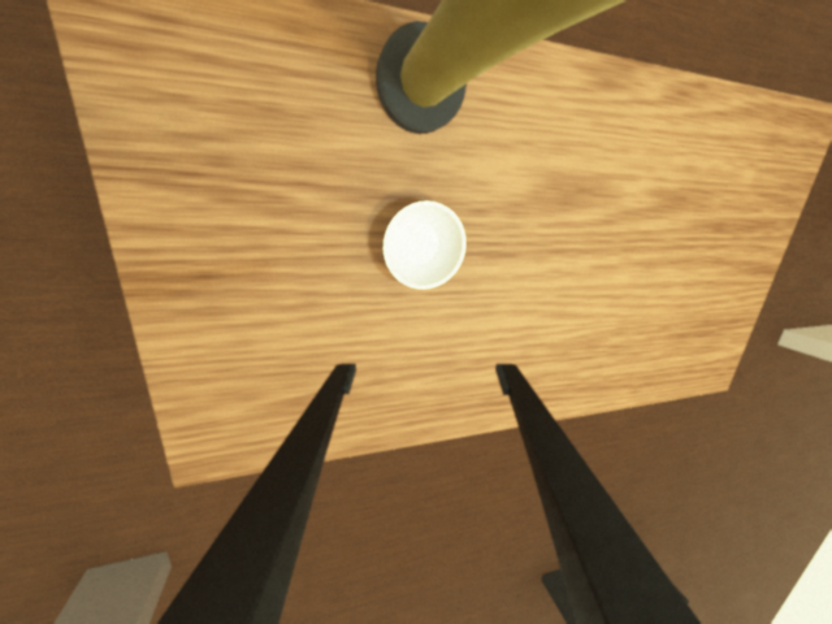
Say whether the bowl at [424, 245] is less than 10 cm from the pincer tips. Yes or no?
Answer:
No
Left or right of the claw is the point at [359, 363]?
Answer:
Left
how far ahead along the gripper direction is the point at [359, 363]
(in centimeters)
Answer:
20.8 cm
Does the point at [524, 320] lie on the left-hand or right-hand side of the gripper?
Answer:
Right
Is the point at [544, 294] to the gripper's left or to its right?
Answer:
Right
